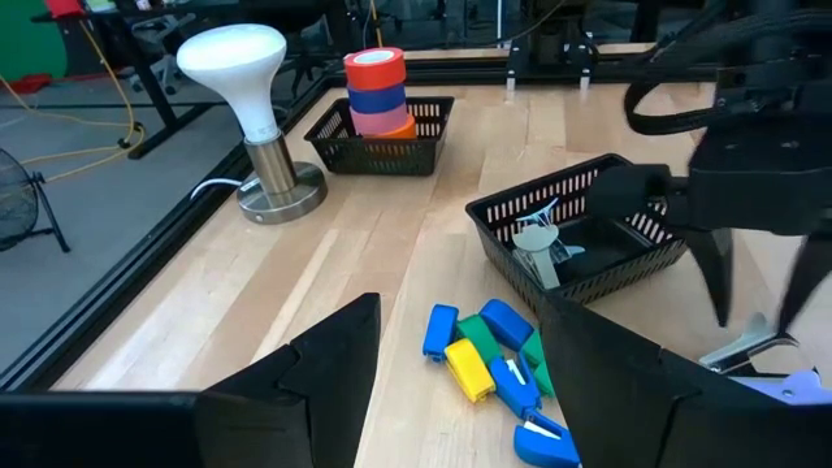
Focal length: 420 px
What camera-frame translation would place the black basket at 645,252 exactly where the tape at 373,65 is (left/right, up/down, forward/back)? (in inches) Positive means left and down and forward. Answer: +8.2, -7.3, +5.0
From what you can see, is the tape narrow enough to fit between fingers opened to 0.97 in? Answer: No
